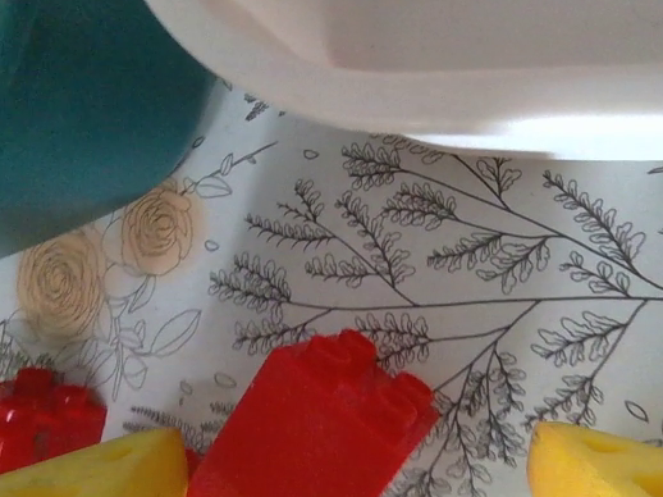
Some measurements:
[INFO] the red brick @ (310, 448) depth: 3.5in
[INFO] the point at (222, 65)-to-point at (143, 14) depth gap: 1.7in
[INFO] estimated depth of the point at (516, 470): 4.1in
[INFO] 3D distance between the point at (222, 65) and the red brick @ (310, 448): 2.6in
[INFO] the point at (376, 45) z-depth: 4.6in
